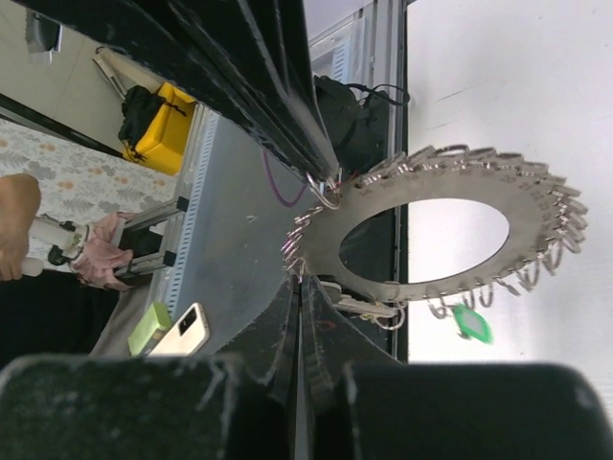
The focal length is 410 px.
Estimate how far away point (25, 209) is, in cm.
93.9
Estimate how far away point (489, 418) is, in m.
0.03
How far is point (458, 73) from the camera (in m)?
0.53
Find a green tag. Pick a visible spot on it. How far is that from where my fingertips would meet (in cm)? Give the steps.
Where the fingertips would meet: pixel (301, 283), depth: about 14.9 cm
Green tag: pixel (472, 325), depth: about 40.0 cm
Ahead = object depth - fingertip depth = 40.0 - 14.9 = 25.1 cm
Right of the fingertips: about 16.4 cm
Down from the fingertips: about 7.1 cm
Total distance = sqrt(ahead^2 + right^2 + down^2) = sqrt(25.1^2 + 16.4^2 + 7.1^2) = 30.8 cm
